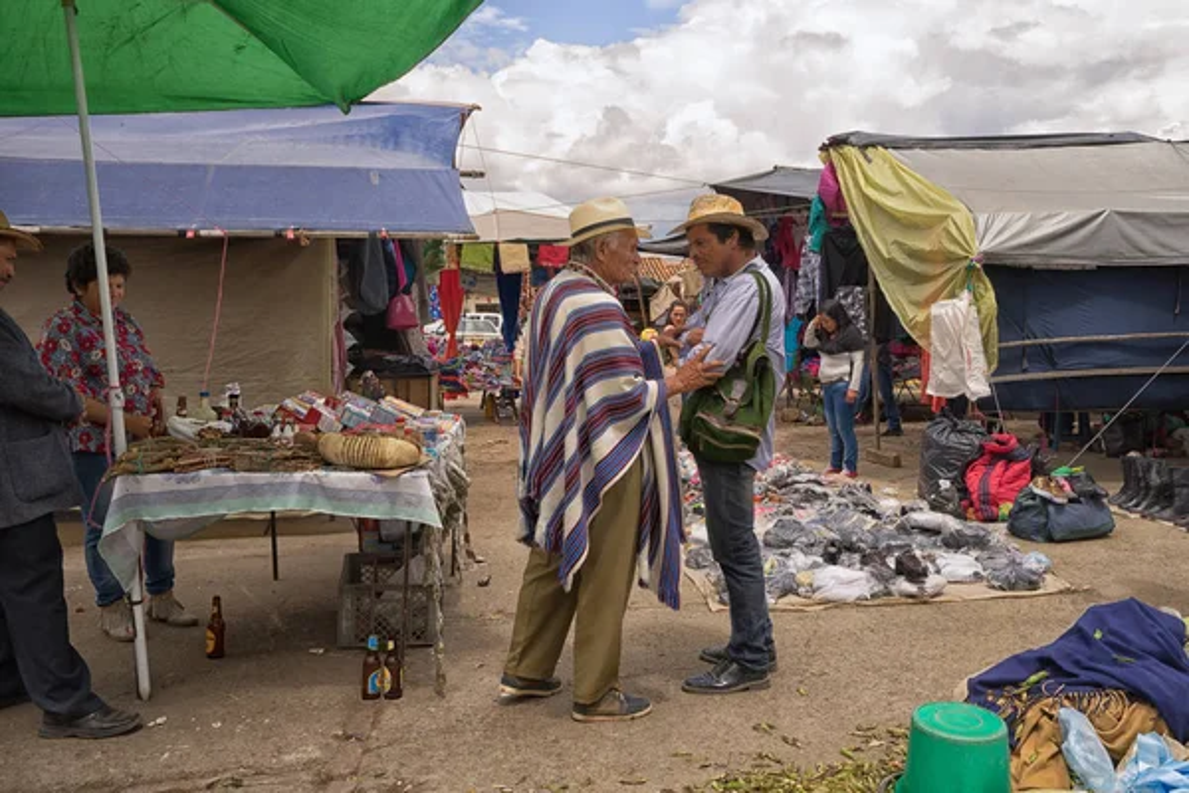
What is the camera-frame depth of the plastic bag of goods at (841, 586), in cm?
564.5
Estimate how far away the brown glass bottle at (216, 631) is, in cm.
473.4
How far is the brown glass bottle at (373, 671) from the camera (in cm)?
421.9
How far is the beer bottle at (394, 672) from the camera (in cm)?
424.6
